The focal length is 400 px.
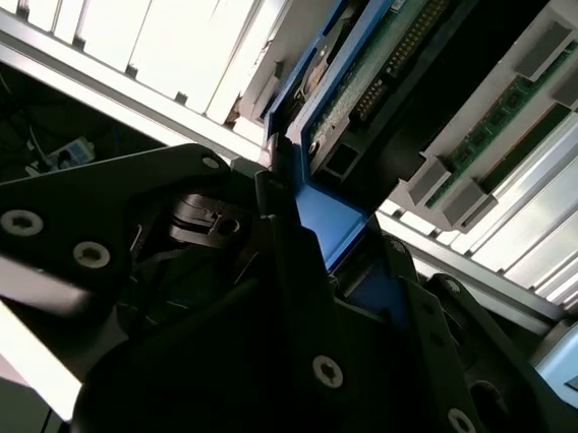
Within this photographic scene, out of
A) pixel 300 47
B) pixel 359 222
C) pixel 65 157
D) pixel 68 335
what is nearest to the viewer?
pixel 68 335

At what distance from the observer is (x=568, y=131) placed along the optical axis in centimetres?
30.5

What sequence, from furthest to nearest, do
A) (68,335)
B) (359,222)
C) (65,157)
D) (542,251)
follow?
(65,157)
(542,251)
(359,222)
(68,335)

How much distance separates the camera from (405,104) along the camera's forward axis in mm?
112

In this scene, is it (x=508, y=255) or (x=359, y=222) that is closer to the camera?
(x=359, y=222)

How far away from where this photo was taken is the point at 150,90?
0.955 ft

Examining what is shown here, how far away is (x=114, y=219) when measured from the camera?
0.08 m

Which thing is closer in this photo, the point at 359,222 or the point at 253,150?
the point at 359,222

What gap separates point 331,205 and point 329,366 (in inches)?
2.49

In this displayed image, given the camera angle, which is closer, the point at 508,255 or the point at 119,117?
the point at 119,117

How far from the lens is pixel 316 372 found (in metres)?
0.07

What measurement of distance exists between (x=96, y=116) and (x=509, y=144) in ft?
3.75

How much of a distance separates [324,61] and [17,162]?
1.35m

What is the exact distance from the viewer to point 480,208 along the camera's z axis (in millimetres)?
308

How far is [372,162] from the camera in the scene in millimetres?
122

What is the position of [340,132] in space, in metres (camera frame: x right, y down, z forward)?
(0.016, -0.026, 0.123)

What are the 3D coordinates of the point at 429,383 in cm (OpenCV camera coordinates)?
(2.6, 3.1, 7.5)

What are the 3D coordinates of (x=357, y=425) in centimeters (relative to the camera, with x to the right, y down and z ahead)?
(1.1, 3.5, 6.8)

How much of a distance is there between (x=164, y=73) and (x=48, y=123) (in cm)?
108.8

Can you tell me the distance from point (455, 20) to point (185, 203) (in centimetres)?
8.4

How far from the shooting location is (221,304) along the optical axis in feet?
0.26

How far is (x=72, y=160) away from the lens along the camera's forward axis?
1211 mm
